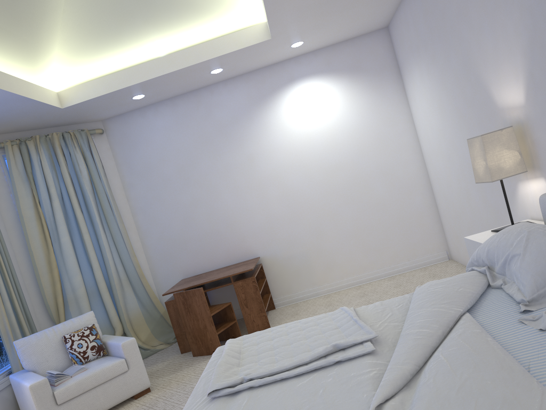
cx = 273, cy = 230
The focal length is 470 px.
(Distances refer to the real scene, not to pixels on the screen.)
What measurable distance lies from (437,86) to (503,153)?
56.9 inches

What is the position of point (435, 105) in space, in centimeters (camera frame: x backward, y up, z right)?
(-406, 107, 140)

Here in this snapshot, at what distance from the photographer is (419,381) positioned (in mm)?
1431

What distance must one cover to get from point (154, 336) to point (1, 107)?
8.59 feet

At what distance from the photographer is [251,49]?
4.26 metres

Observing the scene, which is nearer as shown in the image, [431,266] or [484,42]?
[484,42]

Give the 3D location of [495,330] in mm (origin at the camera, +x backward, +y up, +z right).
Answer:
(-1706, -360, 802)

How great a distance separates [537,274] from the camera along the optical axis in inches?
73.1

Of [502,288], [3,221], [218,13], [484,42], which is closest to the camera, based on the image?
[502,288]

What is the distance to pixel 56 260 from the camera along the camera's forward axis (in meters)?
4.61

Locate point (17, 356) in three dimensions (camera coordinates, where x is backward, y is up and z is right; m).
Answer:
(-3.93, -1.05, -2.12)

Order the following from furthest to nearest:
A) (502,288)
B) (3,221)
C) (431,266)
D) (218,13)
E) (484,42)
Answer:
(431,266) > (3,221) > (218,13) > (484,42) > (502,288)

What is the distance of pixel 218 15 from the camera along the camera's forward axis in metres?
4.08

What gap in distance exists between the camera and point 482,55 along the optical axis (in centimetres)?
291

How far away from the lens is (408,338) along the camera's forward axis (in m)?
1.71

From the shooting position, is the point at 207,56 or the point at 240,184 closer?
the point at 207,56

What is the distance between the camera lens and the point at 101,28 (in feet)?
13.0

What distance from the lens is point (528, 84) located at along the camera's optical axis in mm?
2489

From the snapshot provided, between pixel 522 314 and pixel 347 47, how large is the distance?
12.5 ft

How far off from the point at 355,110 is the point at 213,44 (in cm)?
164

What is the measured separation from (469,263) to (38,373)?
316cm

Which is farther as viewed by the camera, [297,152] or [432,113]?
[297,152]

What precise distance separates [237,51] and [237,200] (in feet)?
5.15
